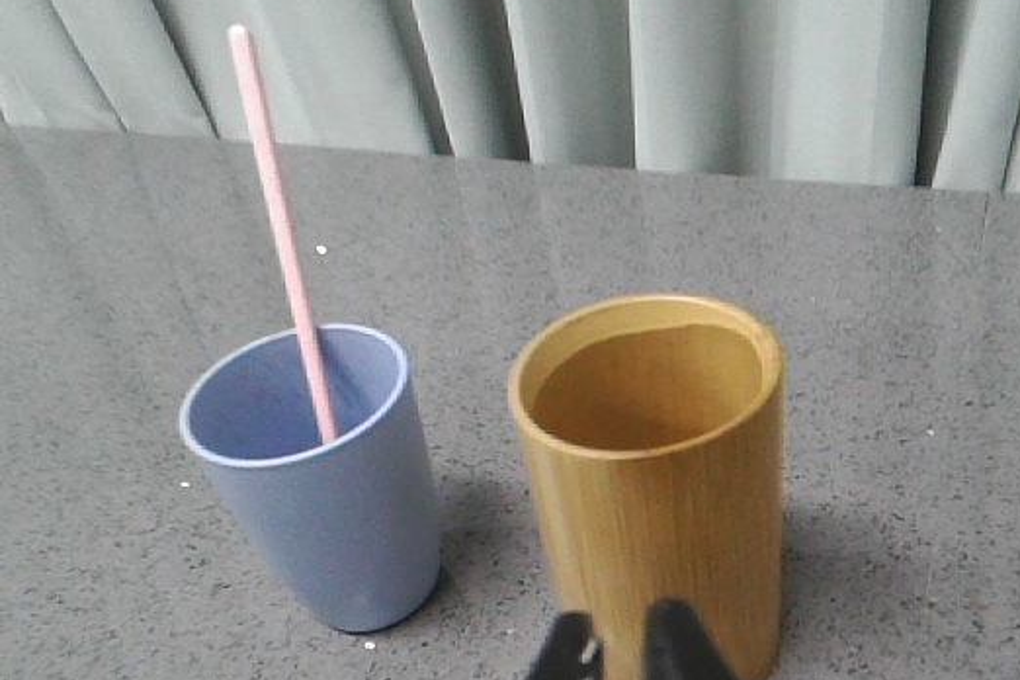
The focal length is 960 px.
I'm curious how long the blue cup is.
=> ~11.8 centimeters
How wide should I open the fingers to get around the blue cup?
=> ~7.1 centimeters
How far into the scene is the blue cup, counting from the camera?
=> ~32.6 centimeters
